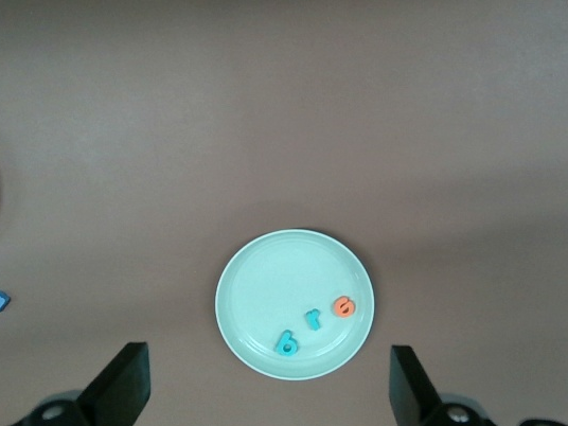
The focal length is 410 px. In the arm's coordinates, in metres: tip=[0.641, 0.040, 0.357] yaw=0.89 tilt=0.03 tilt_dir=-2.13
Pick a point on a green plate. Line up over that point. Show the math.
Green plate: pixel (266, 308)
Going straight down, the gripper lands at: (298, 218)
Error right in the picture ~ -0.043 m
Error up in the picture ~ -0.118 m
Picture right, in the arm's axes = (cos(yaw), sin(yaw)) = (cos(0.89), sin(0.89)) = (0.629, 0.777)
Picture up, in the arm's axes = (-sin(yaw), cos(yaw)) = (-0.777, 0.629)
Move = error right * picture right + error up * picture up = -0.043 * (0.629, 0.777) + (-0.118) * (-0.777, 0.629) = (0.065, -0.108) m
Goal = tip + move = (0.641, 0.040) + (0.065, -0.108) = (0.706, -0.068) m
Length of the move = sqrt(0.065**2 + (-0.108)**2) = 0.126 m
Lined up to begin with (within 0.02 m)? 0.126 >= 0.02, so no
